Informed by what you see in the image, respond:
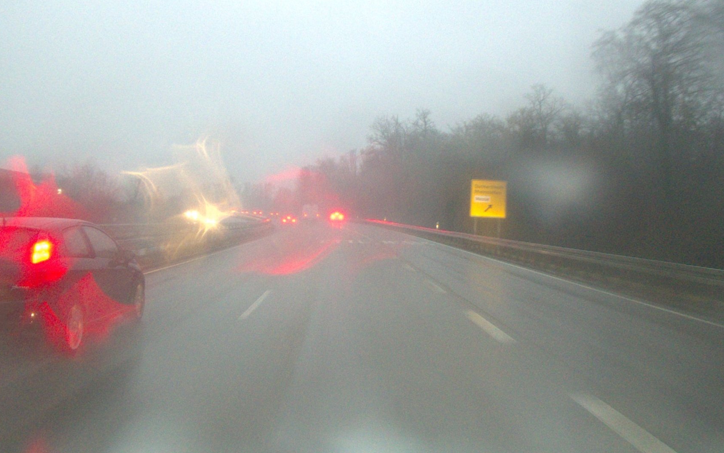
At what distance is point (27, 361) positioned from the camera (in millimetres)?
6286

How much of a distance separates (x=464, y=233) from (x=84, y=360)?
38.1 meters

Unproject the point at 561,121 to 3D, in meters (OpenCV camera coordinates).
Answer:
(12.37, -6.22, 42.69)

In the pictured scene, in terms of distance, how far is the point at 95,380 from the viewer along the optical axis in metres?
6.46

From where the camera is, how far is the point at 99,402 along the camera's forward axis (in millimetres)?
5768

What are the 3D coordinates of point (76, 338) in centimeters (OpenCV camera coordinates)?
(-289, 108, 697)

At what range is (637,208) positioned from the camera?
2777 cm

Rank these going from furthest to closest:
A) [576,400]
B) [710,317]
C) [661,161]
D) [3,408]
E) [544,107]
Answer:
1. [661,161]
2. [544,107]
3. [710,317]
4. [576,400]
5. [3,408]

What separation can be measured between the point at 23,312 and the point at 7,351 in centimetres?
33

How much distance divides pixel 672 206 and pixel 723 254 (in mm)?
3383

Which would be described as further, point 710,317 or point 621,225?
point 621,225

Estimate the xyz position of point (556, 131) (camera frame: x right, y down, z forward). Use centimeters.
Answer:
(1209, -565, 4276)

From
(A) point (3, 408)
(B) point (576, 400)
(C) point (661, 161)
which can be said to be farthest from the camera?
(C) point (661, 161)

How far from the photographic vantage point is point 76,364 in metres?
6.85

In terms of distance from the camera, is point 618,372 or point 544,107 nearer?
point 618,372

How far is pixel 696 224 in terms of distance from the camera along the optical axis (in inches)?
829

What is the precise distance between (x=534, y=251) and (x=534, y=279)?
171 cm

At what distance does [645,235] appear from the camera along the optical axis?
2580 centimetres

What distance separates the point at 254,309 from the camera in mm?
11817

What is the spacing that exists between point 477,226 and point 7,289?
3935 centimetres

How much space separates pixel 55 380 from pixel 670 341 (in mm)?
7501

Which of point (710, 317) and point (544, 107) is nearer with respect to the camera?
point (710, 317)

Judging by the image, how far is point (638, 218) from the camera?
2709cm
